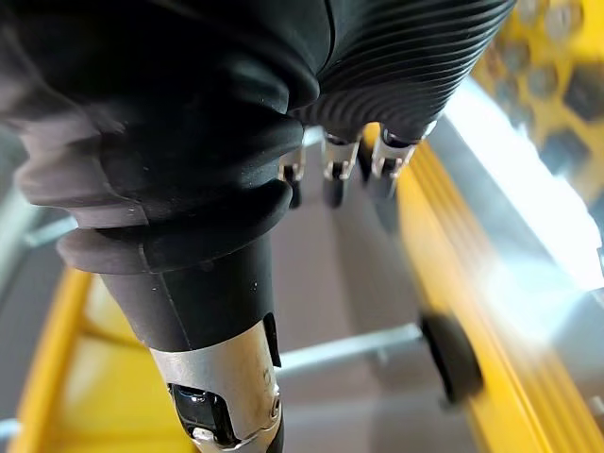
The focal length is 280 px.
Operator: Seen from the camera, which is farther off, the surface at 333,138 or the surface at 99,221?
Robot: the surface at 333,138
Operator: Tell me how far into the scene the surface at 371,25 sits, measured from the camera. Measure in inches.
Robot: 2.4 inches
Operator: How far off is the surface at 478,32 from whoever took this picture in inches?
Robot: 2.6 inches
Operator: how far is it the surface at 333,138 to the surface at 383,14
Measure in inches.
Robot: 3.5 inches
Operator: In this picture, how far from the camera is the surface at 222,364 in inches?
Robot: 3.0 inches
Operator: Depth of the surface at 383,14 from the viewer in inches?
Robot: 2.4 inches
Operator: For this image, determine the depth of the surface at 107,276. Measure in inches.
Robot: 2.5 inches
Operator: What's the length of the vector from the surface at 478,32 to the surface at 99,221 in inches?
Robot: 3.7 inches
